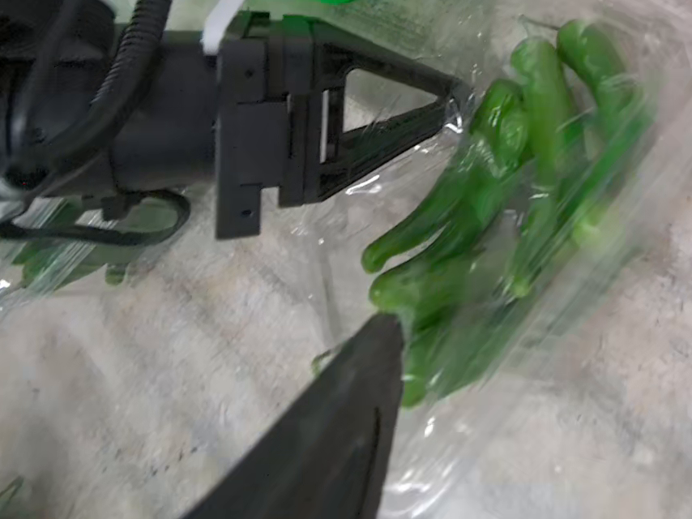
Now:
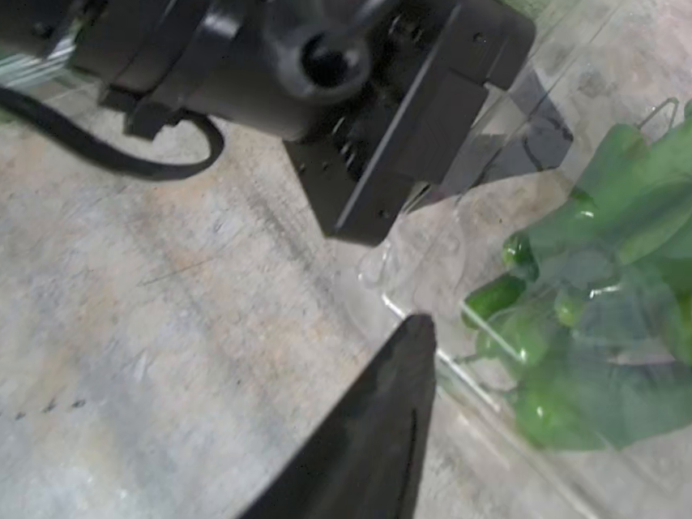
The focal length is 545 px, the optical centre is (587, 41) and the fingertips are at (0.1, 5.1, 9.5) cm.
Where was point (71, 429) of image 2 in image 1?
[194, 467]
